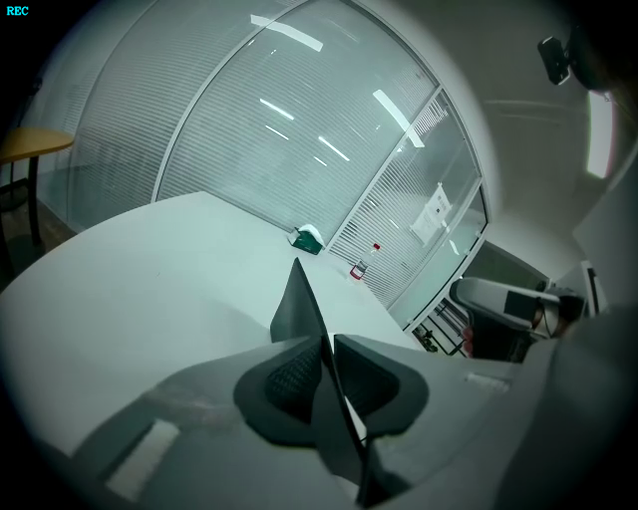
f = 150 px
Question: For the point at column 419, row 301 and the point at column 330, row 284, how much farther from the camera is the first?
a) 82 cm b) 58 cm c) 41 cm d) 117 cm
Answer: d

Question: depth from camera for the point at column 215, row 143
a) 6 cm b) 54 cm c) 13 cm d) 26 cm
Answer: b

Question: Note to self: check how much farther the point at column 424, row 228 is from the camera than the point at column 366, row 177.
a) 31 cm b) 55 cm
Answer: a

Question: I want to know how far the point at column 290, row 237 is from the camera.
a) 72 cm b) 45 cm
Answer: a

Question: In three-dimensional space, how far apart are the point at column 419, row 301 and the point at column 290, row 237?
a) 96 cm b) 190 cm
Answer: b

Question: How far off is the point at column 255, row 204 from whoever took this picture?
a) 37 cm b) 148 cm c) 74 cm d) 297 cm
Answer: c

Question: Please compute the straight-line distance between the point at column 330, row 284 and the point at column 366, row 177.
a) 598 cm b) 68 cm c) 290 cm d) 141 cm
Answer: b

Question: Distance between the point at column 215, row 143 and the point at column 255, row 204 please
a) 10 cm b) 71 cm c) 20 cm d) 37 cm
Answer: d

